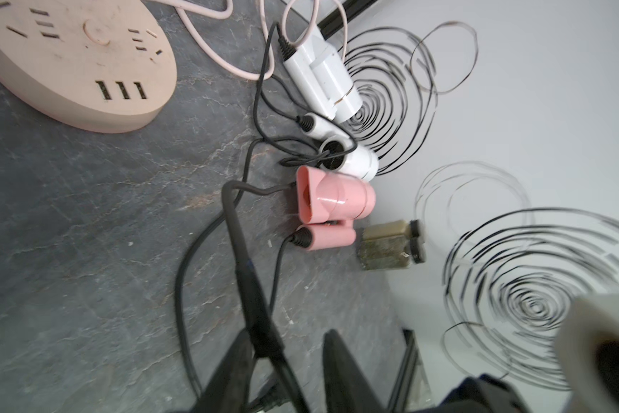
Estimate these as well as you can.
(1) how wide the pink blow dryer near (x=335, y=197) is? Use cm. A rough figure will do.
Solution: 10 centimetres.
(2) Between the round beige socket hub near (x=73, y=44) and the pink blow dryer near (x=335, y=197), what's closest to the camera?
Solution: The round beige socket hub.
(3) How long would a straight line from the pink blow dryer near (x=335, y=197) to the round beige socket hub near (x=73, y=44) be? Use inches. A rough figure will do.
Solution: 11 inches.
